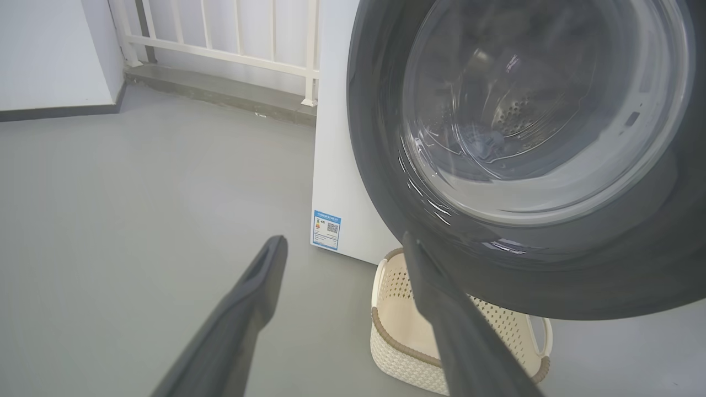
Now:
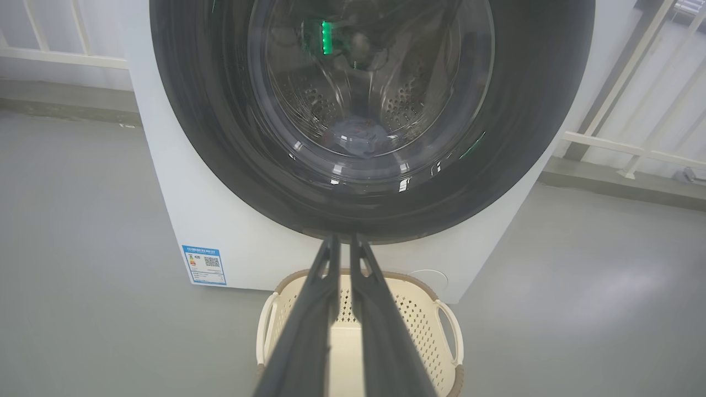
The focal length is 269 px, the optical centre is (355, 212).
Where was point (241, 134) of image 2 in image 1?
[391, 127]
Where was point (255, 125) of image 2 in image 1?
[402, 122]
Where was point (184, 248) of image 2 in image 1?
[315, 213]
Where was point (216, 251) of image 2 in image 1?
[338, 220]
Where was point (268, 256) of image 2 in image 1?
[378, 232]
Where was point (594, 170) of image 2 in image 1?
out of view
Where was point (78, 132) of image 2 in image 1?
[223, 115]
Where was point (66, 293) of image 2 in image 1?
[219, 232]
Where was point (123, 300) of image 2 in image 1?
[259, 246]
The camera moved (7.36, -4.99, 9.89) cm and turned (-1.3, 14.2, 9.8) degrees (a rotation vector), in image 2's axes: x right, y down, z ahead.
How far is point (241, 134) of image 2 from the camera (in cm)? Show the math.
Match in image 1: (391, 127)
Lens distortion: small
Corrected for the turn = (391, 127) rotated by (1.3, -14.2, -9.8) degrees = (309, 121)
Disparity in x = 309 - 241 = 68 px
Pixels from centre = 309 - 355 = -46 px
Depth = (focal length * move right - pixels from centre * move ahead) / disparity = (269 * 7.36 - (-46) * 9.89) / 68 = (1979.84 - (-454.94)) / 68 = 2434.78 / 68 = 35.8 cm
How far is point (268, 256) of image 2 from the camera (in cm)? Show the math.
Match in image 1: (378, 232)
Lens distortion: small
Corrected for the turn = (378, 232) rotated by (1.3, -14.2, -9.8) degrees = (314, 228)
Disparity in x = 314 - 268 = 46 px
Pixels from centre = 314 - 355 = -41 px
Depth = (focal length * move right - pixels from centre * move ahead) / disparity = (269 * 7.36 - (-41) * 9.89) / 46 = (1979.84 - (-405.49)) / 46 = 2385.33 / 46 = 51.9 cm
